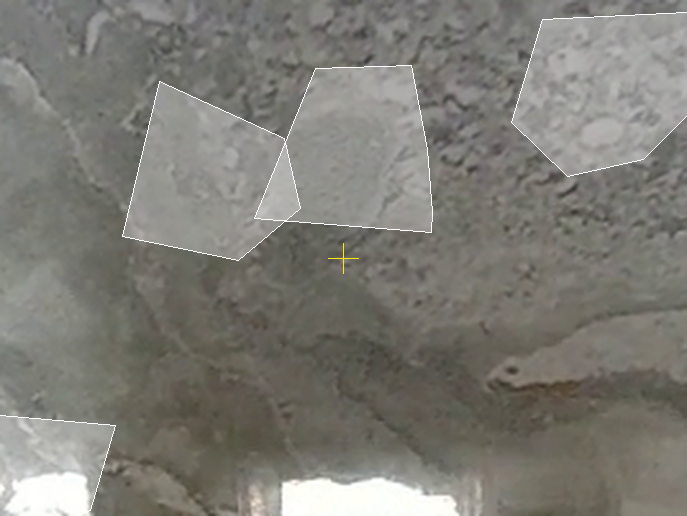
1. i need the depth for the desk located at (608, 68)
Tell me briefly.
The desk located at (608, 68) sits about 83 mm away.
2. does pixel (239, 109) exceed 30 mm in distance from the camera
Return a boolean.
True
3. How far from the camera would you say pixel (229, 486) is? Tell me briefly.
Roughly 97 mm.
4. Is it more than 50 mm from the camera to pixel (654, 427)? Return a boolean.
True
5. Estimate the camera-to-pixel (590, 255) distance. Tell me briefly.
Roughly 89 mm.
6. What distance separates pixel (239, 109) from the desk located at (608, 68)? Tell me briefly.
About 31 mm apart.
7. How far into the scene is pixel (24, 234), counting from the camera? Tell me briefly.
About 89 mm from the camera.
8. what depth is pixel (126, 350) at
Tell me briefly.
It's about 93 mm away.
